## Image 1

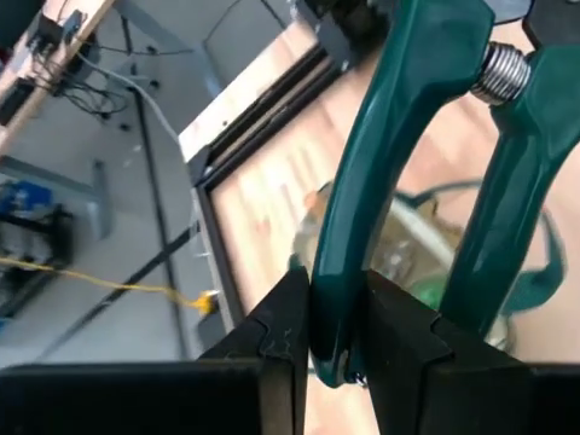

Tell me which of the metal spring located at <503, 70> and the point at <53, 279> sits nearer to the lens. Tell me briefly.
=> The metal spring located at <503, 70> is the nearer one.
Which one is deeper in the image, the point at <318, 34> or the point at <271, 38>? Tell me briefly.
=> The point at <271, 38>.
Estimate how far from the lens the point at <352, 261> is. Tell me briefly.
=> Approximately 3.5 inches.
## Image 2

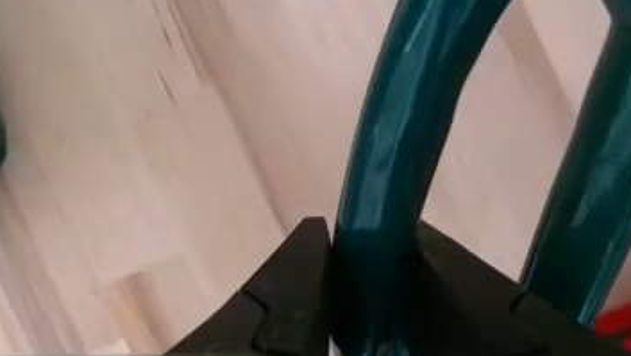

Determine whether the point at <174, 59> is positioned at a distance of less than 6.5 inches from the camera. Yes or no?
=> no
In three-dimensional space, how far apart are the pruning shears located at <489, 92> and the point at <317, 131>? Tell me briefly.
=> I'd say 3.0 inches.
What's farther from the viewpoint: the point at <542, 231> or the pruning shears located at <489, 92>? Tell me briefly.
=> The pruning shears located at <489, 92> is deeper.
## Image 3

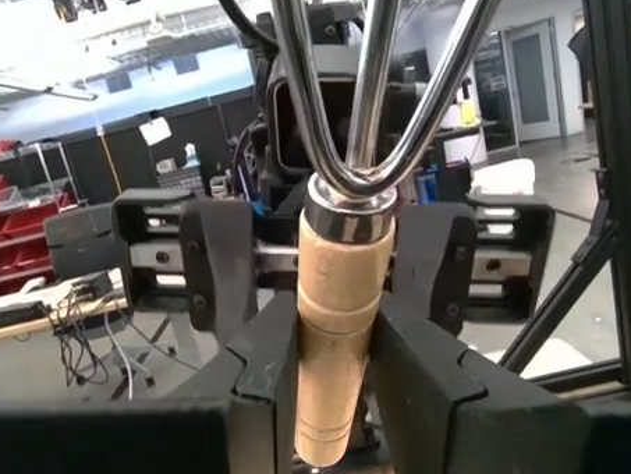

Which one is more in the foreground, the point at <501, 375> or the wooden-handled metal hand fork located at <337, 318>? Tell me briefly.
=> The point at <501, 375> is nearer.
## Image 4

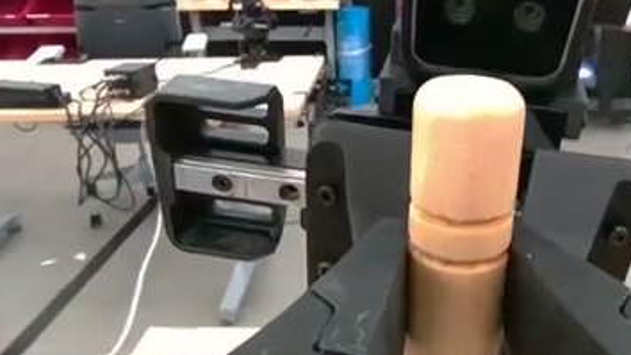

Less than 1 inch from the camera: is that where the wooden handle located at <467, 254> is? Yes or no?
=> no
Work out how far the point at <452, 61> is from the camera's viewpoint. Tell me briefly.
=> 6.1 inches, roughly.
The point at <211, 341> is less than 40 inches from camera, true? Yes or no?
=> yes
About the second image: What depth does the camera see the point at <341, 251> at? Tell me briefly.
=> Its depth is about 3.7 inches.
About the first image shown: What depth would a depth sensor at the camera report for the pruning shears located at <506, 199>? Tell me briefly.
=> The camera is 3.4 inches from the pruning shears located at <506, 199>.
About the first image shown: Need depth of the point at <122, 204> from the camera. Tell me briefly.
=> 100.4 inches, roughly.
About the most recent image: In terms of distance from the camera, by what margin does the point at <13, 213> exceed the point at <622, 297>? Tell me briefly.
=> That's about 116.4 inches.
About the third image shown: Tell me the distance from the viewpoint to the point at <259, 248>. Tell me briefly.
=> Looks like 7.3 inches.
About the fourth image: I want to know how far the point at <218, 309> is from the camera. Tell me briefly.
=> Roughly 86.4 inches from the viewpoint.
